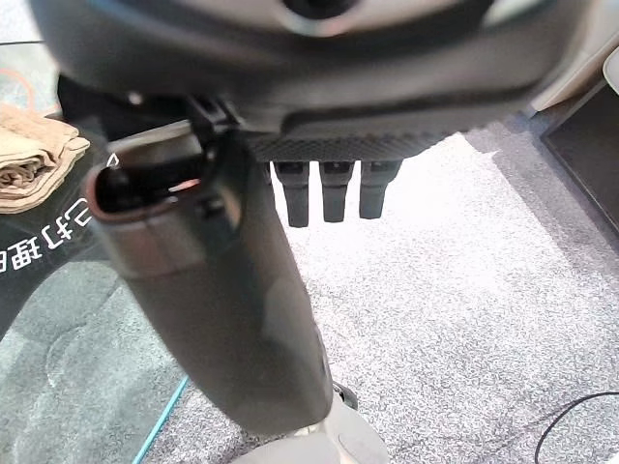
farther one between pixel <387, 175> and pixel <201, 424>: pixel <201, 424>
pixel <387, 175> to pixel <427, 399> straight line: 57.3 cm
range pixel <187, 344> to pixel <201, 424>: 58.7 cm
